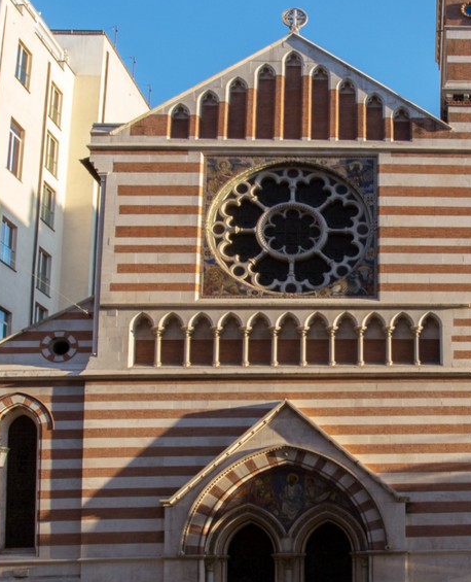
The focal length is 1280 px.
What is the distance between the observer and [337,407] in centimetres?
3057

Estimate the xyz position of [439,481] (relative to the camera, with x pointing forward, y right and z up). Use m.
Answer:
(30.09, 4.77, -4.44)

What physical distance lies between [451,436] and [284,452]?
407cm

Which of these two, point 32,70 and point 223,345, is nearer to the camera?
point 223,345

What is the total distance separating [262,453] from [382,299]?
4.80m

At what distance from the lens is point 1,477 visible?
102 ft

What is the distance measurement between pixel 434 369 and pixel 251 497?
5.23 meters

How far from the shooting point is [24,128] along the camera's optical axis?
154ft

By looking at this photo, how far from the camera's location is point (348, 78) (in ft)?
107

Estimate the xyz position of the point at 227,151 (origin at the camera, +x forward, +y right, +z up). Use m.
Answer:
(32.22, -0.20, 3.50)

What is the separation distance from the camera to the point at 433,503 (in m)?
30.0

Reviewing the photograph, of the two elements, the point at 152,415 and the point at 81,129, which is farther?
the point at 81,129

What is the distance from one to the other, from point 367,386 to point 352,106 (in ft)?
24.0

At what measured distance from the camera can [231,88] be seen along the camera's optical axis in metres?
32.8

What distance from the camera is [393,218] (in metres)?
31.6

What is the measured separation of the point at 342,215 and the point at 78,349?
7.29 m

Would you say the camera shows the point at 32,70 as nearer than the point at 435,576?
No

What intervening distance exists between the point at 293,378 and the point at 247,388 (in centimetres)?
113

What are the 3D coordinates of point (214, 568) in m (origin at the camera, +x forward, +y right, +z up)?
(29.92, -0.46, -6.29)

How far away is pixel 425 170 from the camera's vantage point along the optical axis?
105ft

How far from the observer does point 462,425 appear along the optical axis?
99.6ft
